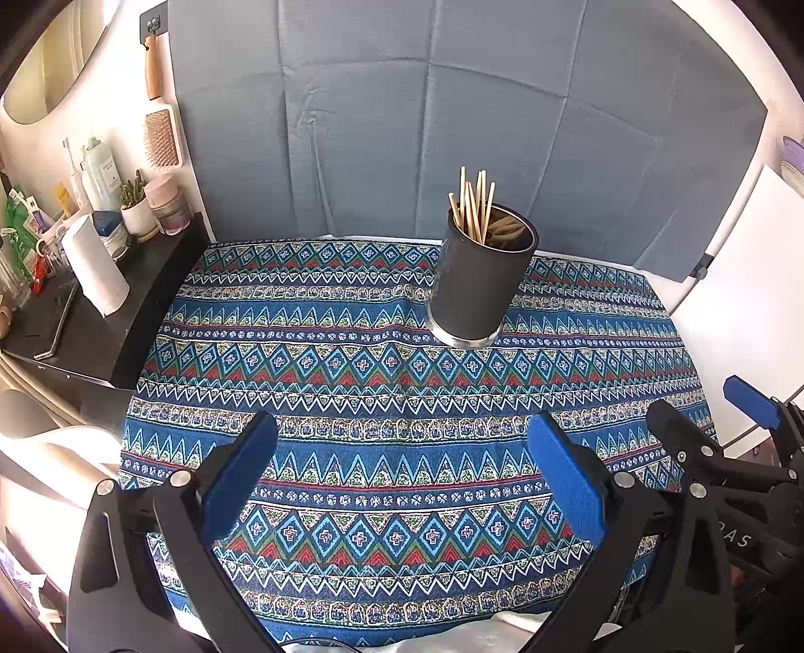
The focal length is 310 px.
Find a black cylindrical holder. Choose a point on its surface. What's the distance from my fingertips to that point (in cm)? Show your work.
Where the fingertips would meet: pixel (400, 407), depth ≈ 13.1 cm
Black cylindrical holder: pixel (478, 280), depth ≈ 33.3 cm
Forward = object depth − fingertip depth = 33.3 − 13.1 = 20.2 cm
Right of the fingertips ≈ 8.6 cm
Down from the fingertips ≈ -8.7 cm
Distance = √(forward² + right² + down²) = √(20.2² + 8.6² + (-8.7)²) = 23.6 cm
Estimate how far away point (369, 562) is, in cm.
24.5
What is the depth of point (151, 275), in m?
0.36
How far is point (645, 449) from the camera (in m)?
0.33
